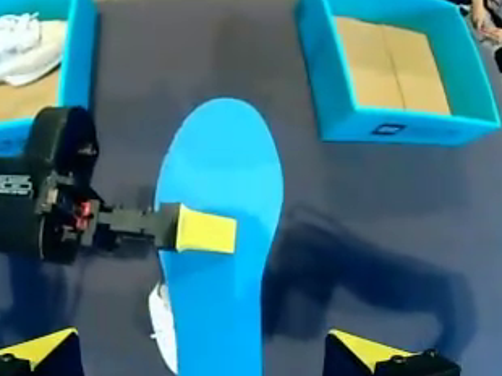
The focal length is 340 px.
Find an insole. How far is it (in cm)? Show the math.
Location: (222, 253)
Endpoints: (161, 265), (264, 265)
Apparent size = 264 - 161 = 103 px
True size ≈ 6.8 cm
Depth = focal length × true size / apparent size = 340 × 6.8 / 103 = 22.4 cm
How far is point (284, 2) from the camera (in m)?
0.615
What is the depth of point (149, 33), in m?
0.584
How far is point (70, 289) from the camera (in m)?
0.519
